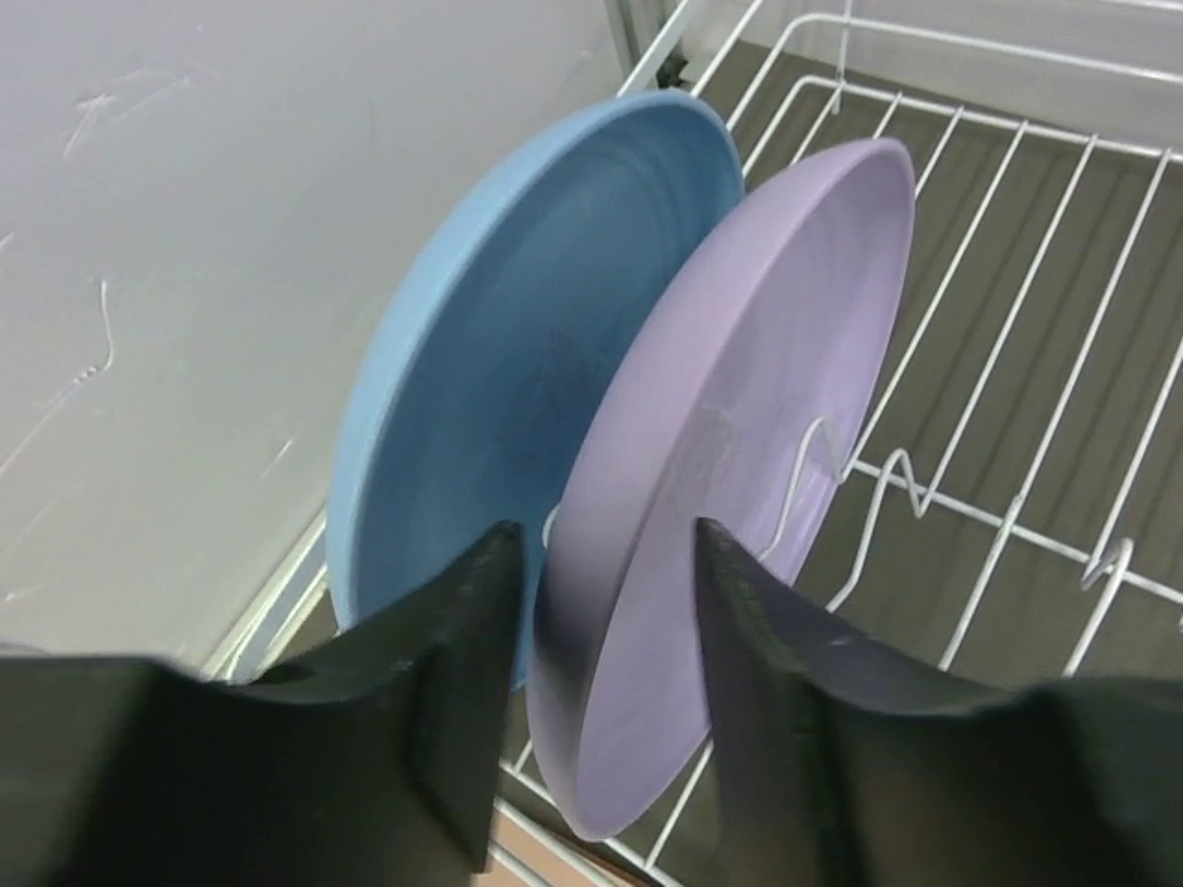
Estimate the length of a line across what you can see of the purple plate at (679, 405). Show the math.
Physical size ≈ 15.3 cm
Edges: (546, 778), (870, 141)
Size in pixels = sqrt((870 - 546)^2 + (778 - 141)^2) = 715 px
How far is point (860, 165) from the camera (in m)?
0.163
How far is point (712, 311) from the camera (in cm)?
12.9
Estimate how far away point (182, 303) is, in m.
0.303
